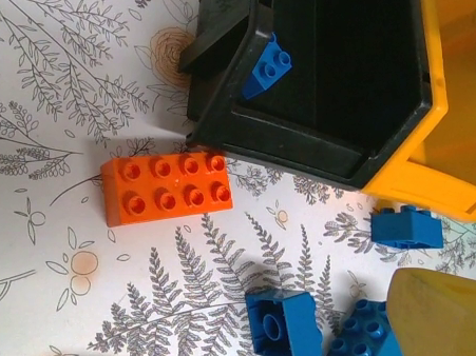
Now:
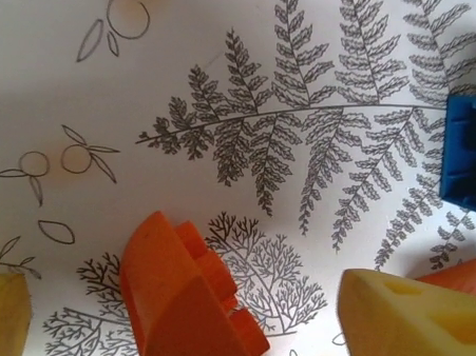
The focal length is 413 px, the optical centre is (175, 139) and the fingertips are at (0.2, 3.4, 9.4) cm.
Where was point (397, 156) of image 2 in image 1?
[225, 332]
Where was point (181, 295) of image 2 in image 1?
out of view
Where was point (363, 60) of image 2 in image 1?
[197, 285]
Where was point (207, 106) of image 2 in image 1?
[121, 323]
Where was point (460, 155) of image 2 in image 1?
[258, 326]
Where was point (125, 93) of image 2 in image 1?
[80, 323]
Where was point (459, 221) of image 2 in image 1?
out of view
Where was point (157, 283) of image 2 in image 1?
out of view
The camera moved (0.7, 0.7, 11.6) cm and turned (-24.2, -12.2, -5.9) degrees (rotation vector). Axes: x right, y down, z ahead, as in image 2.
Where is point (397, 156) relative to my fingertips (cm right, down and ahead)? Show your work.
Match in image 1: (225, 332)
Lens distortion: small
With the camera's turn undone = (225, 332) rotated by (24.2, 12.2, 5.9) degrees = (299, 157)
Shift in x = 299 − 397 = -98 px
Pixels from centre = 299 − 175 = 124 px
Depth = (focal length × move right − pixels from centre × move ahead) ÷ shift = (413 × 0.7 − 124 × 11.6) ÷ (-98) = (289.1 − 1438.4) ÷ (-98) = -1149.3 ÷ (-98) = 11.7 cm
Right of the camera = (x − centre x) × depth ÷ focal length = (397 − 175) × 11.7 ÷ 413 = 6.3 cm
Down from the camera = (y − centre y) × depth ÷ focal length = (156 − 139) × 11.7 ÷ 413 = 0.5 cm
Offset = (right, down, depth) − fingertips = (6.3, 0.5, 11.7) − (0.2, 3.4, 9.4) = (6.1, -2.9, 2.3) cm
If I closed now, would that point be between the fingertips? no
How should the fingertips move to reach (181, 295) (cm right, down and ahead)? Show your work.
Match in image 1: out of view, so can't triangulate
Depth by eye ≈ 7.6 cm
Right of the camera = (x − centre x) × depth ÷ focal length = (181 − 175) × 7.6 ÷ 413 = 0.1 cm
Down from the camera = (y − centre y) × depth ÷ focal length = (295 − 139) × 7.6 ÷ 413 = 2.9 cm
Offset = (right, down, depth) − fingertips = (0.1, 2.9, 7.6) − (0.2, 3.4, 9.4) = (-0.1, -0.5, -1.8) cm
If I closed now, would that point be between the fingertips? maybe
